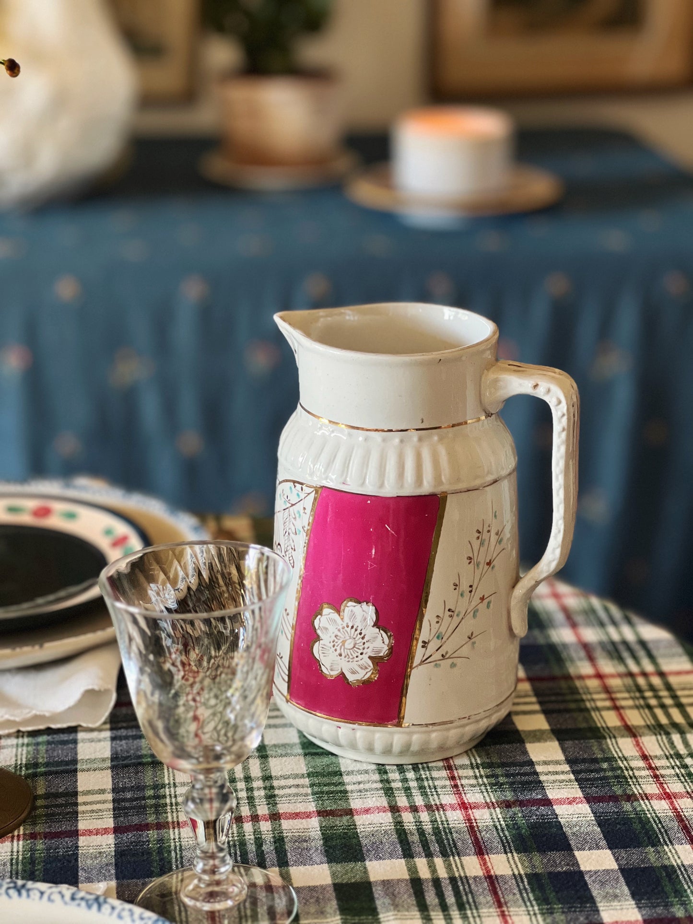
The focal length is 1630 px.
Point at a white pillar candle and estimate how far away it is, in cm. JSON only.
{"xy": [452, 151], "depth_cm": 159.9}
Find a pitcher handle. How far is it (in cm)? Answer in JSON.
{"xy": [562, 463], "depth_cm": 83.5}
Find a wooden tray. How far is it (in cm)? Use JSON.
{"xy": [437, 209], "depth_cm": 159.2}
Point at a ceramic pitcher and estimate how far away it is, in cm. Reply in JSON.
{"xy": [407, 529], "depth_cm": 82.6}
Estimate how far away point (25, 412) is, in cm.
153.3
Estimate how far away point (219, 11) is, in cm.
174.4
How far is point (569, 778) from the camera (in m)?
0.857
